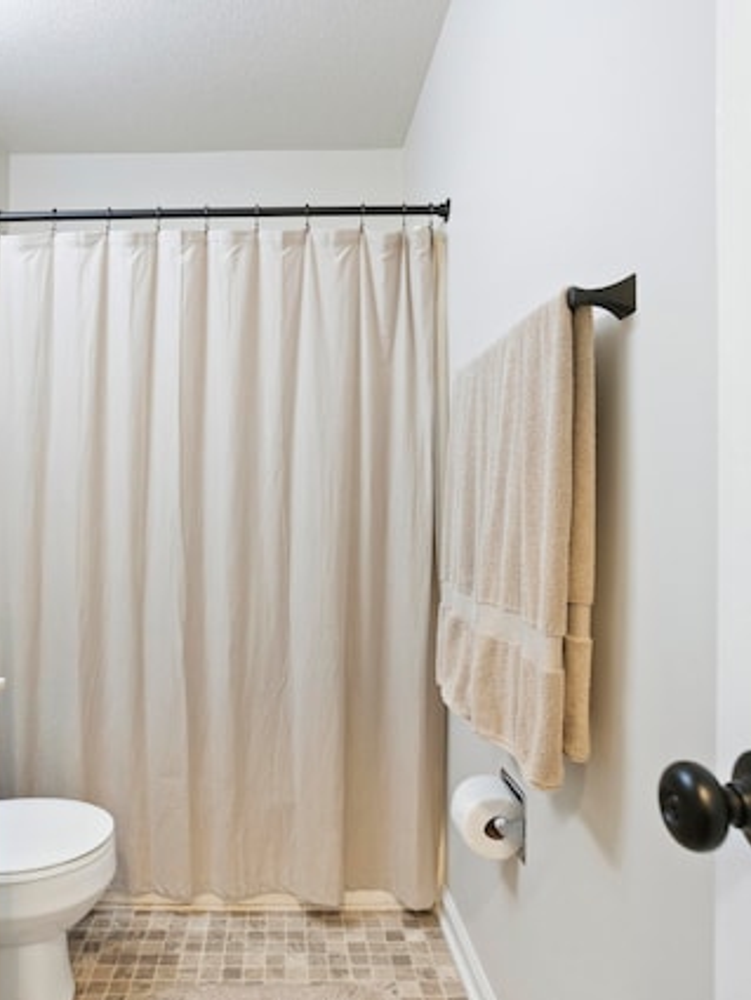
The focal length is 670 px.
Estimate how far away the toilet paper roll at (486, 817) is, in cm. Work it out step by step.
Opposite edges: (486, 773), (486, 860)
Physical size ≈ 16.8 cm
Size in the image = 860 − 773 = 87 px
Depth = focal length × physical size ÷ size in the image = 670 × 16.8 ÷ 87 = 129.4 cm
